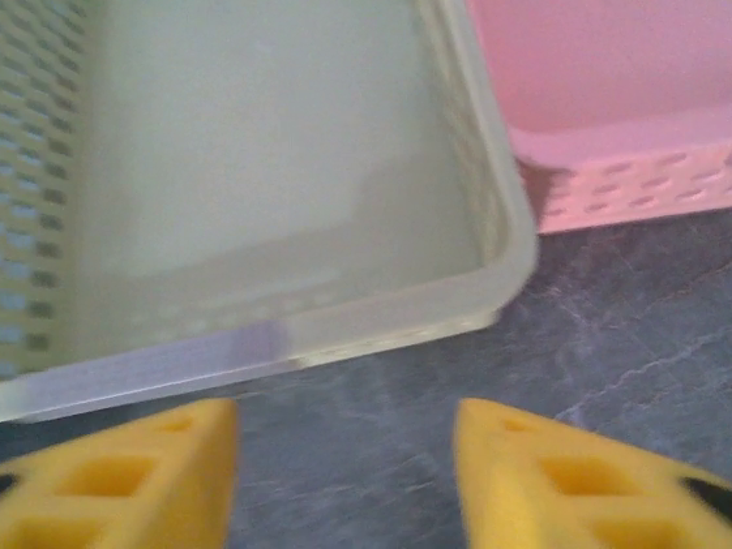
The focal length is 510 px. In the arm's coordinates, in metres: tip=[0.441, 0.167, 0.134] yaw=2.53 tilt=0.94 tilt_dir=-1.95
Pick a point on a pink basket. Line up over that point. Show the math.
Pink basket: at (617, 30)
Where the gripper would land: (435, 448)
Offset right in the picture ≈ 0.095 m
Offset up in the picture ≈ 0.171 m
Picture right, in the arm's axes = (cos(yaw), sin(yaw)) = (cos(2.53), sin(2.53)) = (-0.819, 0.574)
Picture up, in the arm's axes = (-sin(yaw), cos(yaw)) = (-0.574, -0.819)
Move = offset right × picture right + offset up × picture up = 0.095 × (-0.819, 0.574) + 0.171 × (-0.574, -0.819) = (-0.176, -0.086) m
New position = tip + move = (0.441, 0.167) + (-0.176, -0.086) = (0.265, 0.081) m
Distance to move = √((-0.176)² + (-0.086)²) = 0.196 m
Lined up before the move (within 0.02 m)? 0.196 ≥ 0.02, so no
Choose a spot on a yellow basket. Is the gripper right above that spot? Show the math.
Yellow basket: at (219, 161)
Where the gripper would land: (435, 448)
Offset right in the picture ≈ -0.097 m
Offset up in the picture ≈ 0.135 m
Picture right, in the arm's axes = (cos(yaw), sin(yaw)) = (cos(2.53), sin(2.53)) = (-0.819, 0.574)
Picture up, in the arm's axes = (-sin(yaw), cos(yaw)) = (-0.574, -0.819)
Move = offset right × picture right + offset up × picture up = -0.097 × (-0.819, 0.574) + 0.135 × (-0.574, -0.819) = (0.002, -0.166) m
New position = tip + move = (0.441, 0.167) + (0.002, -0.166) = (0.443, 0.001) m
Distance to move = √(0.002² + (-0.166)²) = 0.166 m
Lined up (within 0.02 m)? 0.166 ≥ 0.02, so no
